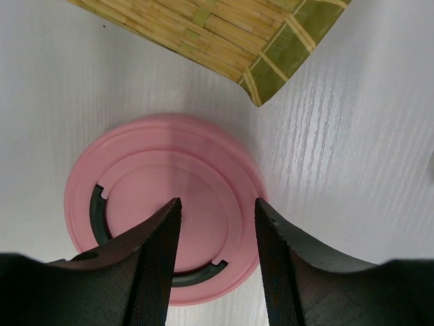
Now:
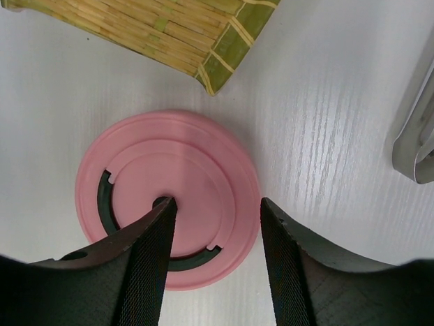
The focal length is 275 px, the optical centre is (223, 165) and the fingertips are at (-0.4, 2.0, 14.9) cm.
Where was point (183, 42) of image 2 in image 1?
[227, 41]
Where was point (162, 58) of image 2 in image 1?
[201, 59]
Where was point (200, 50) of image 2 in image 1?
[248, 52]
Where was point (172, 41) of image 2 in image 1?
[214, 39]
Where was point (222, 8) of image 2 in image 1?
[277, 2]
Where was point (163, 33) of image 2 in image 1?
[204, 28]
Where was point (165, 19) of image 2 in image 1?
[206, 12]
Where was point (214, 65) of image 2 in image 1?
[264, 71]
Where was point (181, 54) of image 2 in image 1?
[224, 56]
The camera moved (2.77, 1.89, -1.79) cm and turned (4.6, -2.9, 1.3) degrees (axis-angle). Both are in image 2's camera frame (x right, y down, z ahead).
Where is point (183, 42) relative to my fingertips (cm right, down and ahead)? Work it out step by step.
In image 1: (227, 41)
Lens distortion: small
Corrected for the turn = (227, 41) rotated by (-4.6, 2.9, -1.3) degrees = (238, 66)
Disparity in x = 238 - 183 = 55 px
Pixels from centre = 238 - 223 = 15 px
Depth = (focal length · move right - pixels from centre · move ahead) / disparity = (275 · 2.77 - 15 · (-1.79)) / 55 = (761.75 - (-26.85)) / 55 = 788.6 / 55 = 14.3 cm
Right of the camera = (x - centre x) · depth / focal length = (183 - 223) · 14.3 / 275 = -2.1 cm
Down from the camera = (y - centre y) · depth / focal length = (42 - 165) · 14.3 / 275 = -6.4 cm
Offset = (right, down, depth) - fingertips = (-2.1, -6.4, 14.3) - (-0.4, 2.0, 14.9) = (-1.7, -8.4, -0.6) cm
Is that point where the fingertips would close? no
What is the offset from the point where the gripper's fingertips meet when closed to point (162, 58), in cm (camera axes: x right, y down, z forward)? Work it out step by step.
In image 1: (201, 59)
Lens distortion: small
Corrected for the turn = (201, 59) rotated by (-4.6, 2.9, -1.3) degrees = (213, 84)
Disparity in x = 213 - 162 = 51 px
Pixels from centre = 213 - 223 = -10 px
Depth = (focal length · move right - pixels from centre · move ahead) / disparity = (275 · 2.77 - (-10) · (-1.79)) / 51 = (761.75 - 17.9) / 51 = 743.85 / 51 = 14.6 cm
Right of the camera = (x - centre x) · depth / focal length = (162 - 223) · 14.6 / 275 = -3.2 cm
Down from the camera = (y - centre y) · depth / focal length = (58 - 165) · 14.6 / 275 = -5.7 cm
Offset = (right, down, depth) - fingertips = (-3.2, -5.7, 14.6) - (-0.4, 2.0, 14.9) = (-2.8, -7.7, -0.3) cm
Is that point where the fingertips would close? no
